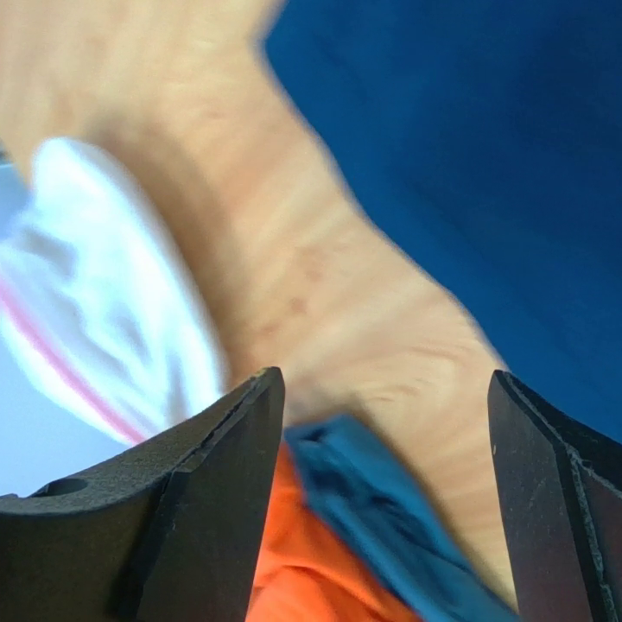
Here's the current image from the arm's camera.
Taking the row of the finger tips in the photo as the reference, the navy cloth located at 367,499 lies below it.
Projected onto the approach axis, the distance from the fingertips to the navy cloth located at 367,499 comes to 0.026 metres.
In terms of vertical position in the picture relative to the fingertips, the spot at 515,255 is further up.
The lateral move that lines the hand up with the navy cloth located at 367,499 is 0.010 metres to the left.
